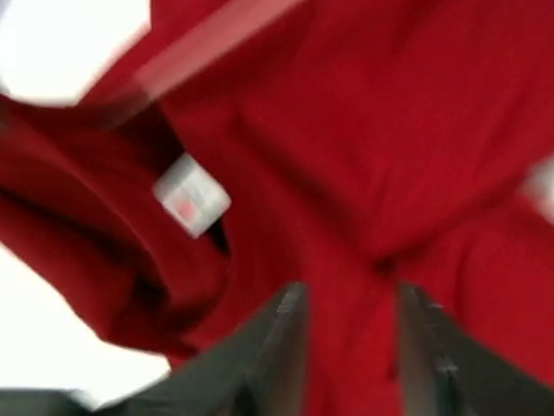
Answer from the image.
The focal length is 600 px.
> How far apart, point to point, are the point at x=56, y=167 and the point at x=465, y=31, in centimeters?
24.3 cm.
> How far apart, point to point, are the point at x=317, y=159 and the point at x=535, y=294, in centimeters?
15.3 cm.
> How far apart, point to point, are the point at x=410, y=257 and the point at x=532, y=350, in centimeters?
8.4 cm.
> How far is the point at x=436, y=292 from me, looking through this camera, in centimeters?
32.8 cm.
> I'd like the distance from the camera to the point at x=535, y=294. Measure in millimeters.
295 mm.
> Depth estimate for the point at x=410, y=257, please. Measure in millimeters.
340 mm.
